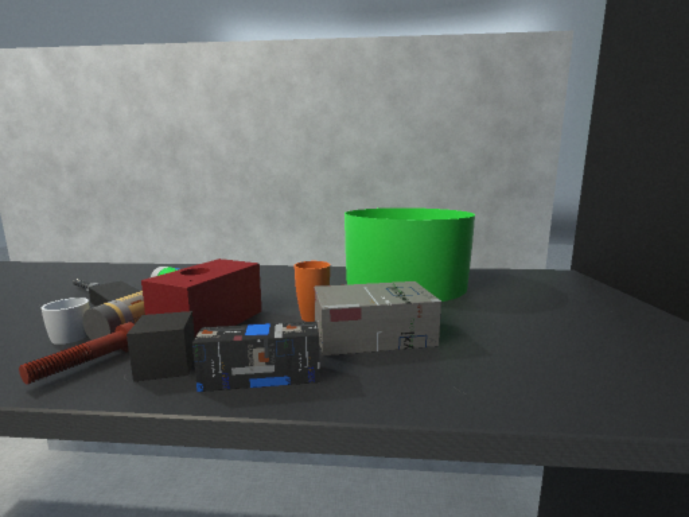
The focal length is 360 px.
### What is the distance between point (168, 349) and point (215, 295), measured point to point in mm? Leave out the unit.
104

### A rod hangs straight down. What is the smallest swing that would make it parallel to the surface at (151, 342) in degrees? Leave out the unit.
0

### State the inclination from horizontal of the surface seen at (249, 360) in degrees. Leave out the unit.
90

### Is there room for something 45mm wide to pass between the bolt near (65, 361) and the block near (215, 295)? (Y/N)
N.

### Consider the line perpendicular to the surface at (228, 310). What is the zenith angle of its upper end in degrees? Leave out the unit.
90

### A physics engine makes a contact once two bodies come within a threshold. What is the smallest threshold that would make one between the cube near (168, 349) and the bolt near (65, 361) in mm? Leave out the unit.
22

